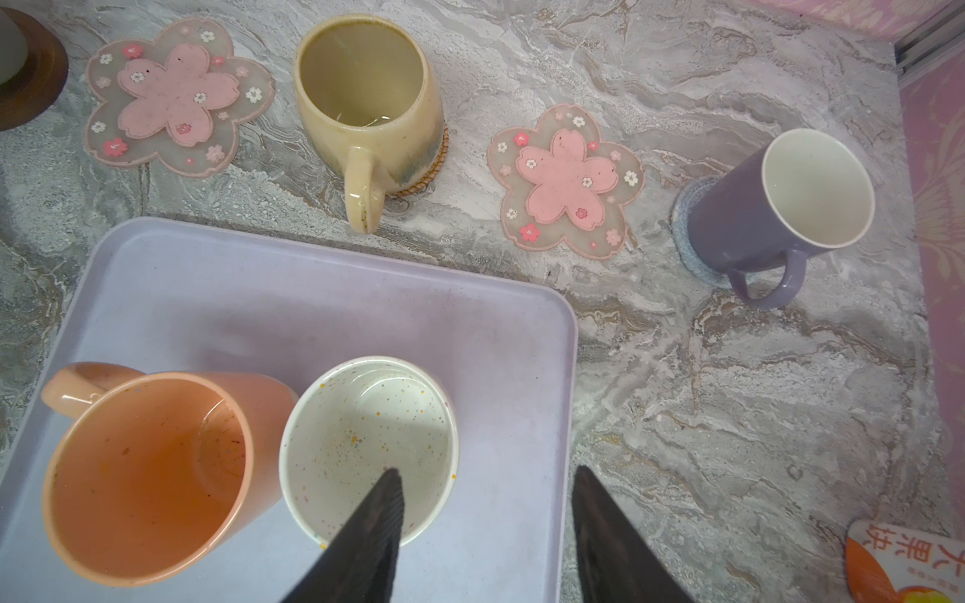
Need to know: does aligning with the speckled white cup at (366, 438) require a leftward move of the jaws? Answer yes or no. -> yes
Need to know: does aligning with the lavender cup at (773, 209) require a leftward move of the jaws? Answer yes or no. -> no
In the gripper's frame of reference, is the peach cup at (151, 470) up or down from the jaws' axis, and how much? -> It's 91 millimetres down in the gripper's frame.
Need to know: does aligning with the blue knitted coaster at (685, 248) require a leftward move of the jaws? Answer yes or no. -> no
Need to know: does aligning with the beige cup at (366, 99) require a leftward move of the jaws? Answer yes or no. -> yes
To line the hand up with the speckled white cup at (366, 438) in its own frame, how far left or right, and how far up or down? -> Shift 89 millimetres left and 114 millimetres down.
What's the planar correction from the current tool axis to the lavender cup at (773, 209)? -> You'd move 198 millimetres right and 34 millimetres up.
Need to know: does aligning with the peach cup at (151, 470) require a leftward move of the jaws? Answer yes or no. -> yes
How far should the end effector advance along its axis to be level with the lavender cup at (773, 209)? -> 173 millimetres from the fingertips.
